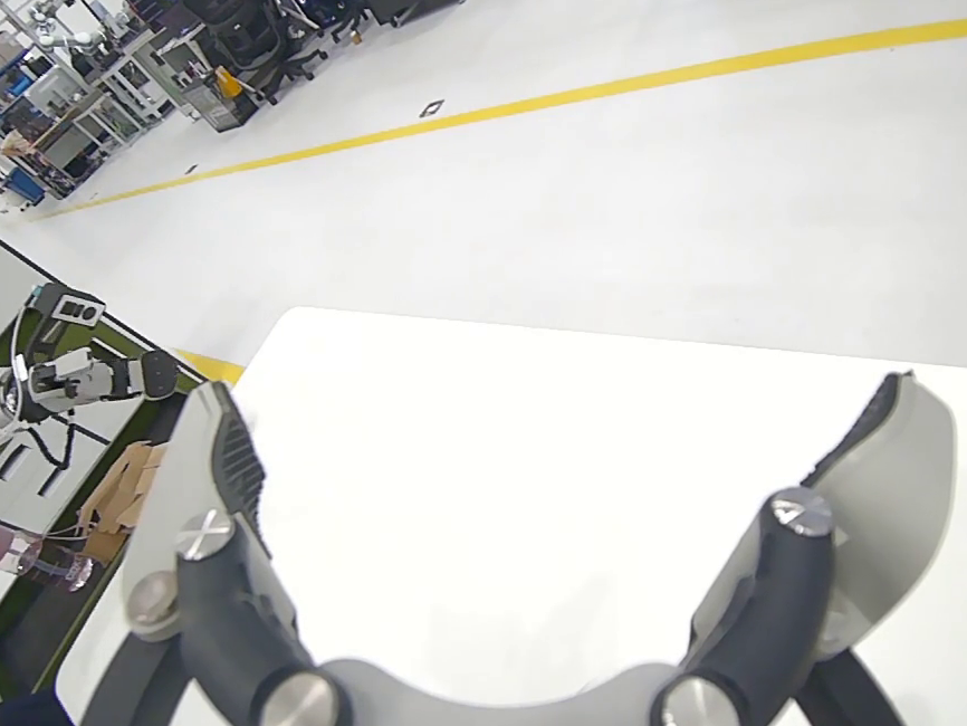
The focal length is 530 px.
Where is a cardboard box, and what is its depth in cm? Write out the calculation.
Location: (111, 513)
Endpoints: (86, 554), (150, 446)
Span in pixels = √((150 - 86)² + (554 - 446)²) = 126 px
True span ≈ 22.0 cm
Distance = focal length × true span / span in pixels = 530 × 22.0 / 126 = 92.5 cm
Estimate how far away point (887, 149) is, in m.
1.274
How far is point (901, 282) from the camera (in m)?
1.063
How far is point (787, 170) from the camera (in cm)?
138.2
